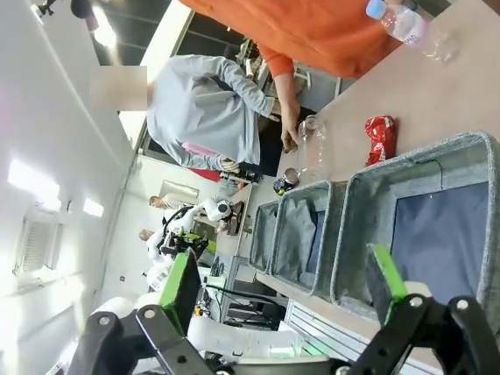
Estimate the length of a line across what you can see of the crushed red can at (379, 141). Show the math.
Physical size ≈ 4.7 cm
Edges: (371, 141), (396, 141)
Size in pixels = 396 - 371 = 25 px
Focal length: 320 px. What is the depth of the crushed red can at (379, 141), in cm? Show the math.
Distance = focal length * physical size / size in pixels = 320 * 4.7 / 25 = 60.2 cm
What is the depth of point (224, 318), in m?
2.29
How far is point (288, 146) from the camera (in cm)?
118.0
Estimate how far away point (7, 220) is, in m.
1.90
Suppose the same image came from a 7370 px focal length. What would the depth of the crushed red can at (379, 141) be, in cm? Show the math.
Distance = focal length * physical size / size in pixels = 7370 * 4.7 / 25 = 1385.6 cm
